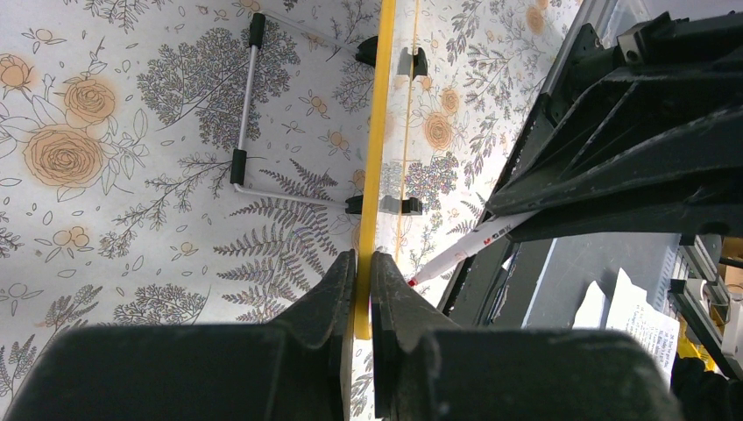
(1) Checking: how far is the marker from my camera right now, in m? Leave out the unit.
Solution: 0.177
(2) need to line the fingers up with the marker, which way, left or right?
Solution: right
